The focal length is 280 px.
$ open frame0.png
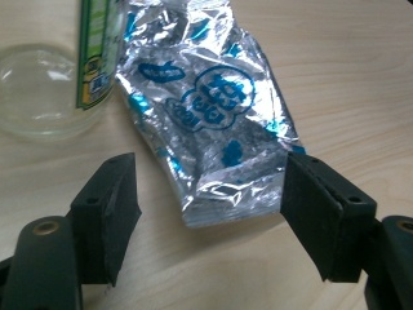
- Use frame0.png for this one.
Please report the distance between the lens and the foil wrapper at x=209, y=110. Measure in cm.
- about 16.1 cm
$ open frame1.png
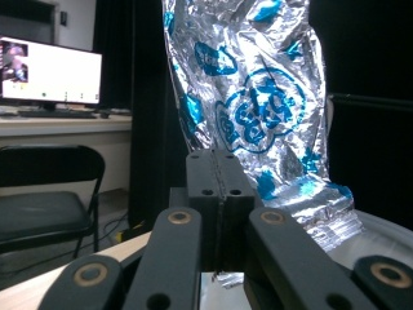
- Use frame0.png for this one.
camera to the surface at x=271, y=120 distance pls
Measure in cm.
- about 17.0 cm
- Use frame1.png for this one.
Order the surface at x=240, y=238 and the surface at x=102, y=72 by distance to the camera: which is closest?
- the surface at x=240, y=238
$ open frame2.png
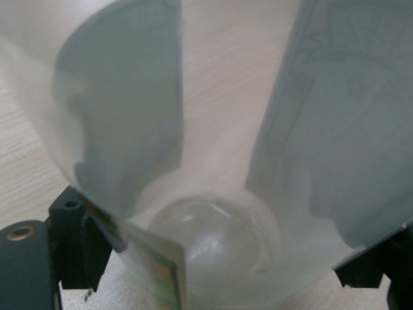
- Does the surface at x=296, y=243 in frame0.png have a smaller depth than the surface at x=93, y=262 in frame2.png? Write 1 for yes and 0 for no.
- 0
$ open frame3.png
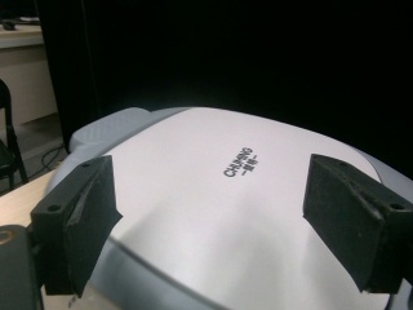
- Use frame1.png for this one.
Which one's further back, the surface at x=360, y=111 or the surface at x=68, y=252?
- the surface at x=68, y=252
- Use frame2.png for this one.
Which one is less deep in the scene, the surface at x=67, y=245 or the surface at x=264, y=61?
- the surface at x=67, y=245
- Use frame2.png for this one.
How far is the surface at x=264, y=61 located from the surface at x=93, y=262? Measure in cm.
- about 18.1 cm
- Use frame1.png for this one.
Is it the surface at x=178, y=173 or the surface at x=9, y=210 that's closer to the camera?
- the surface at x=9, y=210
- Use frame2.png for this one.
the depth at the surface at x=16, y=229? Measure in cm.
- about 6.1 cm
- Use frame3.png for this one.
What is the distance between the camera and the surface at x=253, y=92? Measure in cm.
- about 120.0 cm
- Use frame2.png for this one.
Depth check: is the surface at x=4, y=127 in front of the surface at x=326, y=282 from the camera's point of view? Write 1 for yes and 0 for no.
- 0
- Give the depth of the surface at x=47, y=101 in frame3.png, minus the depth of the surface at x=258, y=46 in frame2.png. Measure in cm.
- 147.6 cm
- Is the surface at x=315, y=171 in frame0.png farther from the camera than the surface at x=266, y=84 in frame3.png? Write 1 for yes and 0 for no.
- 0
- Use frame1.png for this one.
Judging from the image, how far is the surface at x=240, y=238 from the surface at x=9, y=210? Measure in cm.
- about 132.2 cm
